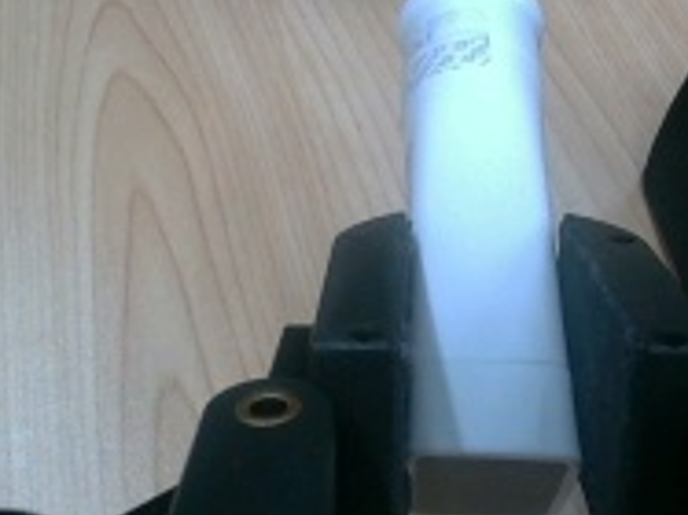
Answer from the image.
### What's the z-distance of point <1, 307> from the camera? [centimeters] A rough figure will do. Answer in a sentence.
The camera is separated from point <1, 307> by 18 cm.

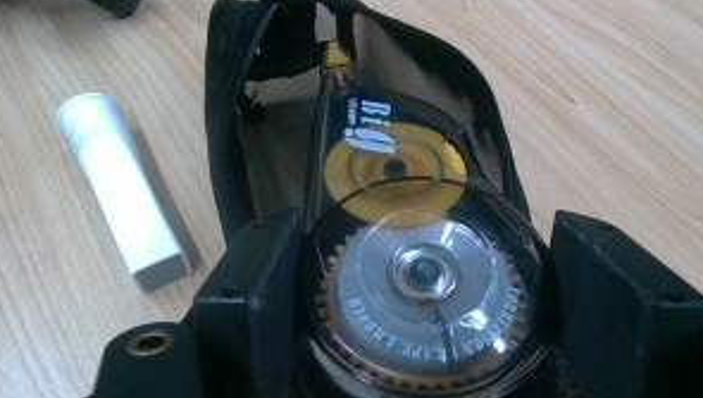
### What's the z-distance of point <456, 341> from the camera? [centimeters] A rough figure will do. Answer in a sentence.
The camera is separated from point <456, 341> by 8 cm.

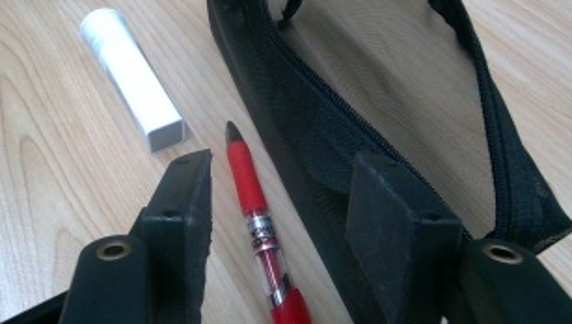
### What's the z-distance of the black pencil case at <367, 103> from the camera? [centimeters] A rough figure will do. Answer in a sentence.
The camera is separated from the black pencil case at <367, 103> by 24 cm.

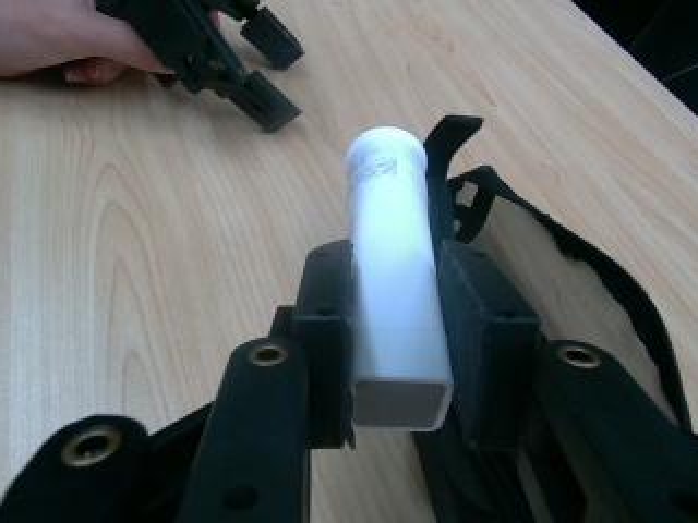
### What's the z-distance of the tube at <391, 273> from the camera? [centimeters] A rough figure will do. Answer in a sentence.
The camera is separated from the tube at <391, 273> by 11 cm.

